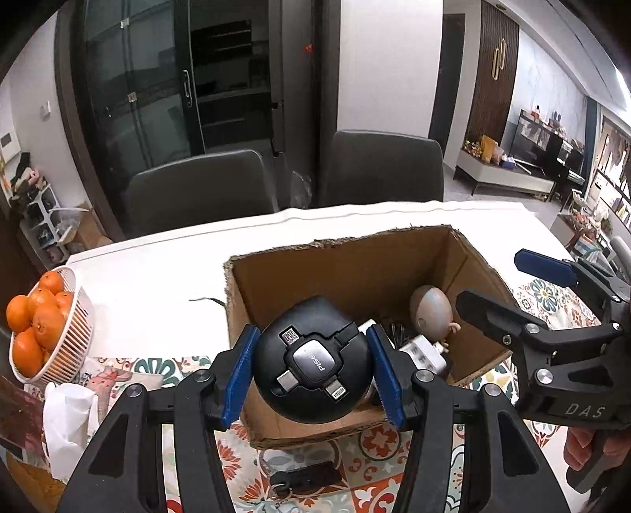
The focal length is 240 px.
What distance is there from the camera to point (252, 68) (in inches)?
84.68

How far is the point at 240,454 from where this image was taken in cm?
20.2

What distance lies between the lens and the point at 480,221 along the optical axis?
502 millimetres

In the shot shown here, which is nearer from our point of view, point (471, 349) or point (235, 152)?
point (471, 349)

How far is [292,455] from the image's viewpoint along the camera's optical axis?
205 millimetres

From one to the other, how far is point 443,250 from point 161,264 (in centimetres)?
46.0

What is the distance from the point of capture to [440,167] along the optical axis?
648 mm

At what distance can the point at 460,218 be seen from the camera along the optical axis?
0.504m

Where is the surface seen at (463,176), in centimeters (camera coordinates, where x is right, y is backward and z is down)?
(167.7, -219.2, -102.5)

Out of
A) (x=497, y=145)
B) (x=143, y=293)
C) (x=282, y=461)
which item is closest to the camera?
(x=282, y=461)

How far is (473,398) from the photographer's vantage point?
0.204 ft

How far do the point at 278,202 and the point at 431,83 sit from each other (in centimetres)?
131.7

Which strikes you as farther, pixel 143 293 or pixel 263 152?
pixel 263 152

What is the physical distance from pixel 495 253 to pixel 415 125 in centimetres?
110.7

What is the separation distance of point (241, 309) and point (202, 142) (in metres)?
1.290

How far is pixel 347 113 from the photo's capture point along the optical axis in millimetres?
1063

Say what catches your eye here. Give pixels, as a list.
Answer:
- round black cable hub (312, 367)

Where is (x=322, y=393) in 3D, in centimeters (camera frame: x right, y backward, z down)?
(0.4, -8.7, 4.9)
